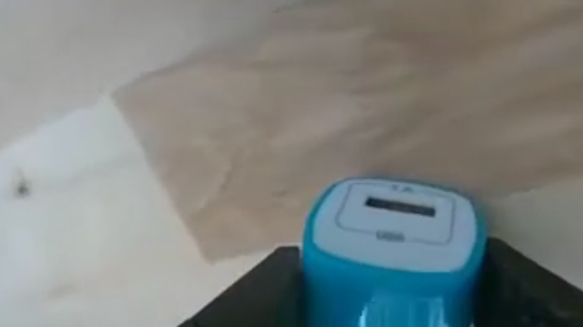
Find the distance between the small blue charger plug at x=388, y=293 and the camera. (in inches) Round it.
Approximately 4 in.
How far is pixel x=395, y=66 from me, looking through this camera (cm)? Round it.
Somewhere near 10 cm.
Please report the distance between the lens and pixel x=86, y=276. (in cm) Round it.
Around 17 cm.
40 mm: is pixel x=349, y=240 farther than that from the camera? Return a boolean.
true
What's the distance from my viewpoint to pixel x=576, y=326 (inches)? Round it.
3 in.
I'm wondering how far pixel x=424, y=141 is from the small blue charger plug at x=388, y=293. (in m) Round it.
The distance is about 0.03 m.
